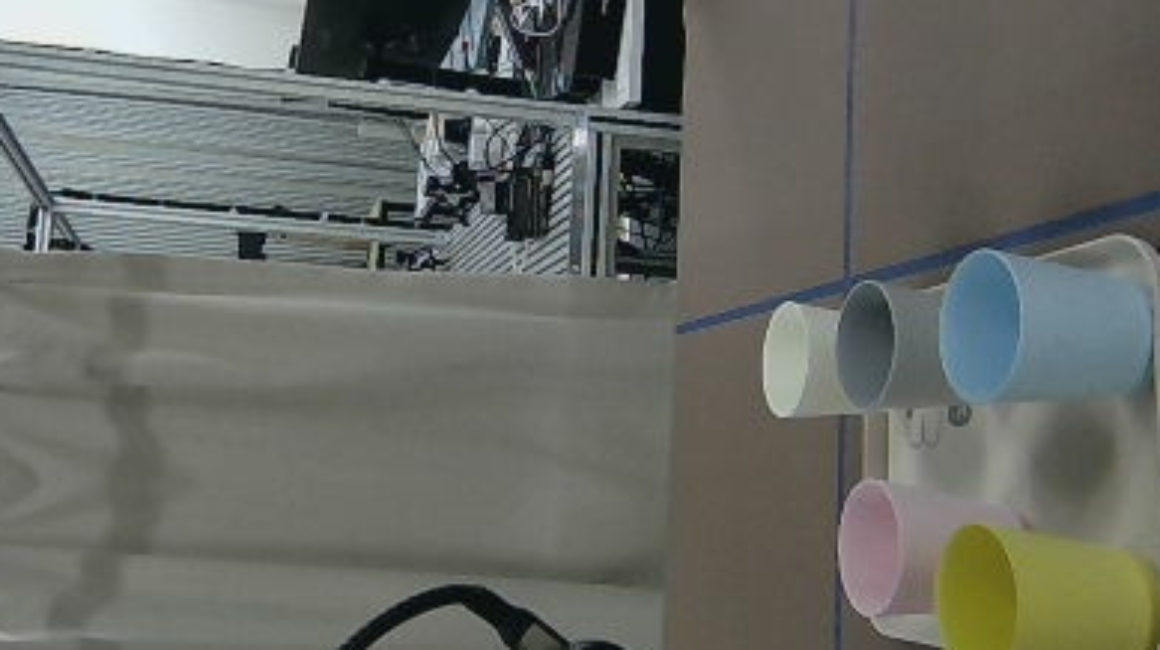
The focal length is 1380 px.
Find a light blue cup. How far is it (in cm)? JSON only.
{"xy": [1033, 329], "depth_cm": 64.1}
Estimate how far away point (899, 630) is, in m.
0.89
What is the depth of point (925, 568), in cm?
73.4
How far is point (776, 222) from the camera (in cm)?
117.1
